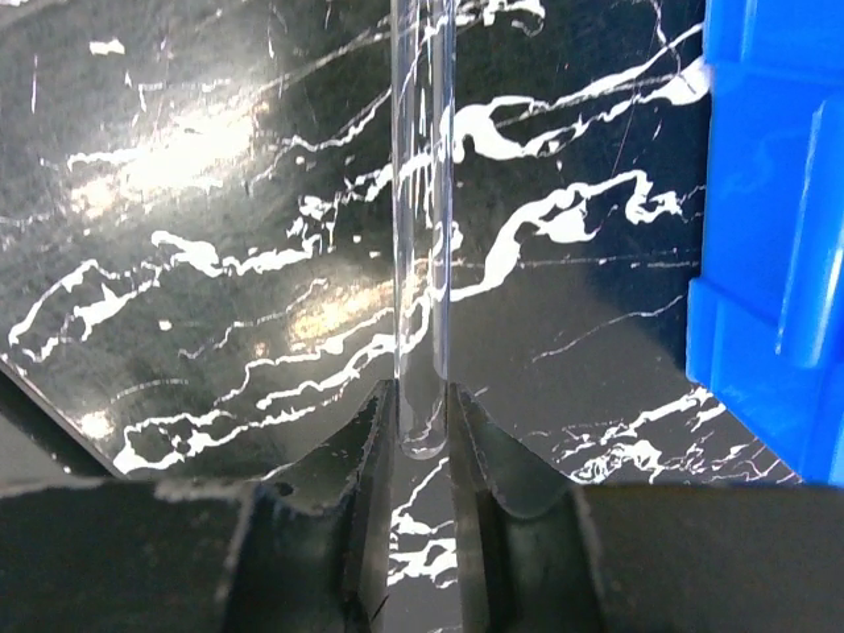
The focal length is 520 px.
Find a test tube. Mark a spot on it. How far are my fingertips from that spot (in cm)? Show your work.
Where the fingertips would meet: at (421, 389), depth ≈ 14.9 cm
Test tube: at (420, 23), depth ≈ 11.6 cm
Ahead = object depth - fingertip depth = 11.6 - 14.9 = -3.3 cm
Right of the fingertips ≈ 0.0 cm
Down from the fingertips ≈ -8.7 cm
Straight-line distance = sqrt(ahead^2 + right^2 + down^2) = sqrt((-3.3)^2 + 0.0^2 + (-8.7)^2) = 9.3 cm
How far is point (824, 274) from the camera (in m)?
0.134
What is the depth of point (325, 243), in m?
0.177
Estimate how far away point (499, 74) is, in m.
0.161
